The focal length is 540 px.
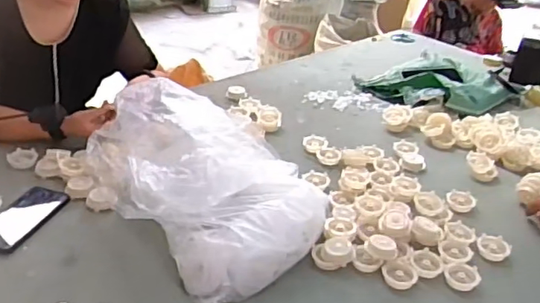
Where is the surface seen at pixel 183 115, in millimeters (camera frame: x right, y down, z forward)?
(-150, -63, 947)

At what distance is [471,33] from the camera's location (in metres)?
2.61

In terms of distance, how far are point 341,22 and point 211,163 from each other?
1981mm

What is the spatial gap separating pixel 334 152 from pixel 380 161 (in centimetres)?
9.9

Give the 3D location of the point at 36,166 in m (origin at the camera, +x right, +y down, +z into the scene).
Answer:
(-0.449, 0.029, 1.050)

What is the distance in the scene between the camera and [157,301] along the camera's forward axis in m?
0.79

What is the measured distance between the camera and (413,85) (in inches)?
55.40

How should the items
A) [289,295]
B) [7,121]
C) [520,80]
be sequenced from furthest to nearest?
[520,80]
[7,121]
[289,295]

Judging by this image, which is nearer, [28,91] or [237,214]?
[237,214]

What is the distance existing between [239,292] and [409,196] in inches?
15.93

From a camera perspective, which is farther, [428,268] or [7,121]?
[7,121]

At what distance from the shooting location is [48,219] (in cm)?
92.7

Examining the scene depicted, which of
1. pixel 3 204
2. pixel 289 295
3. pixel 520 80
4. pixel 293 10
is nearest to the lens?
pixel 289 295

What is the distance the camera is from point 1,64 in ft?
3.76

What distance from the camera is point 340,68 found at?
1.64 meters

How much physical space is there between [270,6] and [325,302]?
86.51 inches

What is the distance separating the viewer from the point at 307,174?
110.8cm

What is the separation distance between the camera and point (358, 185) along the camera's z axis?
1.05 meters

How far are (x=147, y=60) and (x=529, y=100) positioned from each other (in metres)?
1.04

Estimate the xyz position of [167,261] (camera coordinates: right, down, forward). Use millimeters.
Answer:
(-162, 174, 857)

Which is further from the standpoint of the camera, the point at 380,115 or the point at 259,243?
the point at 380,115

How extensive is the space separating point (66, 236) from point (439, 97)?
92.4cm

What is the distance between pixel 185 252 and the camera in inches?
32.56
